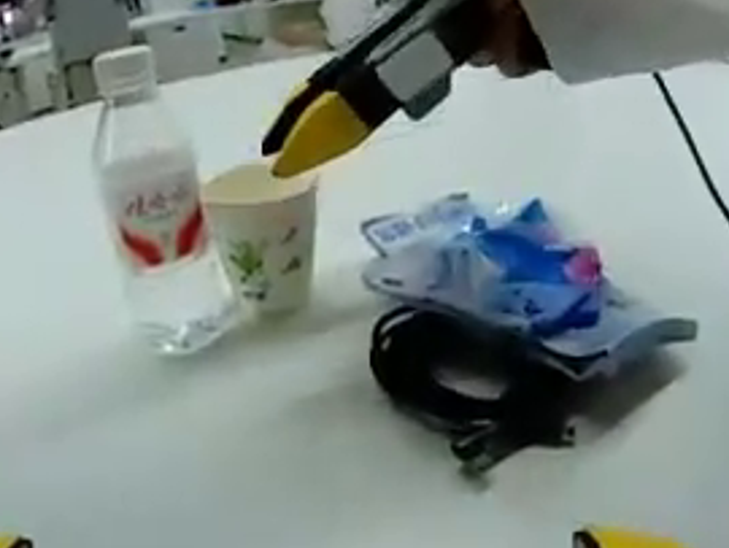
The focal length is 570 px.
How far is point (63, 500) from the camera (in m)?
0.26
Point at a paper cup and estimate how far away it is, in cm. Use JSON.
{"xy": [257, 211], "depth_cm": 32.2}
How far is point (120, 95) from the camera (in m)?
0.27
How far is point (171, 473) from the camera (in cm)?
26.6
